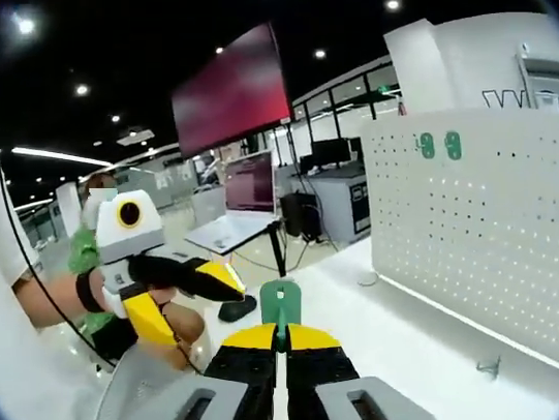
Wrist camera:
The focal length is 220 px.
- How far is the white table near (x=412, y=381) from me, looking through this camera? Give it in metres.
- The camera is 0.205 m from the white table near (x=412, y=381).
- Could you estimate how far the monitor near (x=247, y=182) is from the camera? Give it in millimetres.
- About 860 mm from the camera.
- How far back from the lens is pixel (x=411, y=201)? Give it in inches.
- That's 14.2 in.
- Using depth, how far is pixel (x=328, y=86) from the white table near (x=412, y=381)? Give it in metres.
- 4.920 m
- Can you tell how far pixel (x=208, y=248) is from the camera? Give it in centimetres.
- About 67.4 cm from the camera.
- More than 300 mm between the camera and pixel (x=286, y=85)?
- Yes.
